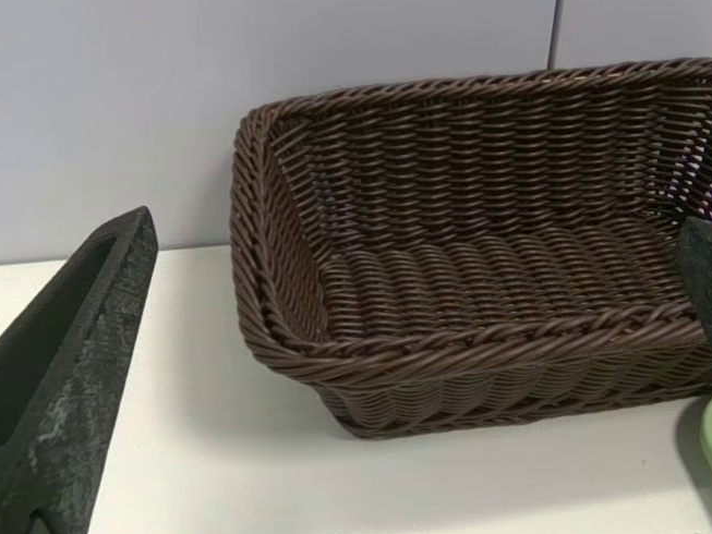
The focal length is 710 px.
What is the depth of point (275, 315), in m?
0.285
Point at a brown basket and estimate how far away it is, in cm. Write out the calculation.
Location: (460, 208)
Endpoints: (572, 69), (609, 407)
Size in the image = √((609 - 572)² + (407 - 69)²) = 340 px
Actual size ≈ 18.9 cm
Depth = focal length × actual size / size in the image = 710 × 18.9 / 340 = 39.5 cm
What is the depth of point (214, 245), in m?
0.473
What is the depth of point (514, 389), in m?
0.316
